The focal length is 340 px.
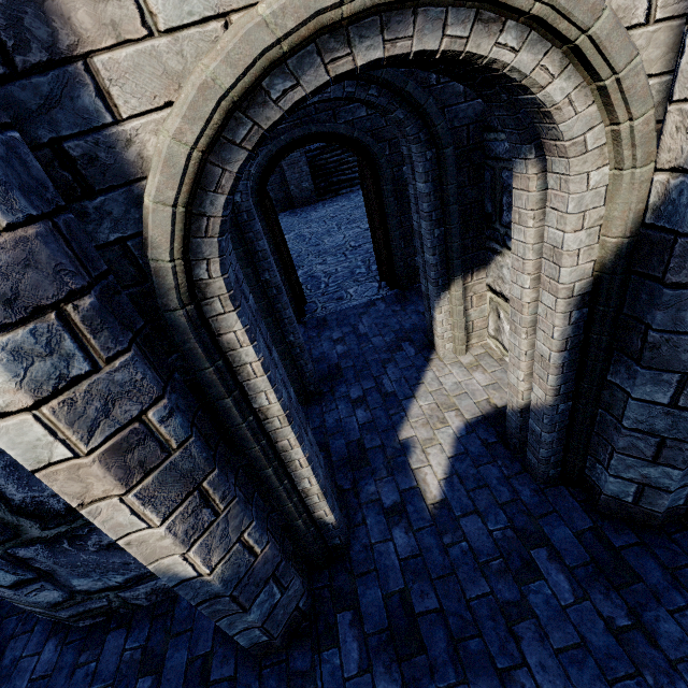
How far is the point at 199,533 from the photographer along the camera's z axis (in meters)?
1.67

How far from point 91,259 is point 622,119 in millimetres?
2164

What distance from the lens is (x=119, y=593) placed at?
8.98 feet

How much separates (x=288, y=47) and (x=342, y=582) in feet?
10.6

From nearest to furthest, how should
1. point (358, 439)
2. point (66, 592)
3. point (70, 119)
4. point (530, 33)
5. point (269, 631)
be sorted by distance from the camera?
point (70, 119)
point (530, 33)
point (269, 631)
point (66, 592)
point (358, 439)

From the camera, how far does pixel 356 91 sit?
2922mm

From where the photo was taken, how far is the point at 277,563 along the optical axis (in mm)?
2191

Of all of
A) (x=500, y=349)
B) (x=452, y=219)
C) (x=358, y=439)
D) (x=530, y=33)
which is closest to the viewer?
(x=530, y=33)

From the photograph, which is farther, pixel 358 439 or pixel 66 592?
pixel 358 439

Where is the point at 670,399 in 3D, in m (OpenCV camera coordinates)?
(1.79, 0.30, 1.89)

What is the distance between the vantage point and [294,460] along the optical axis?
222 centimetres

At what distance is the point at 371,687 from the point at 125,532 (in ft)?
6.14

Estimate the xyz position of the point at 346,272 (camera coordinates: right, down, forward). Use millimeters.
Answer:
(61, -1615, 7773)

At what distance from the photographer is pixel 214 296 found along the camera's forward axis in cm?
157

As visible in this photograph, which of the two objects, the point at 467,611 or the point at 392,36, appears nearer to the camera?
the point at 392,36

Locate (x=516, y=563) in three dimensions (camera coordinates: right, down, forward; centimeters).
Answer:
(126, 160, 251)

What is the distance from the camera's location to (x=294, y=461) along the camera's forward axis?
222 centimetres

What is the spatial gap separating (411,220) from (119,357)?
5.40 meters

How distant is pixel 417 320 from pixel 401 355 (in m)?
0.89

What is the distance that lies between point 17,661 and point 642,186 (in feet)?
17.4

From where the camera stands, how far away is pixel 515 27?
1251 mm

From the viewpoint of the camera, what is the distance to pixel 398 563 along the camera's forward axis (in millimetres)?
2697
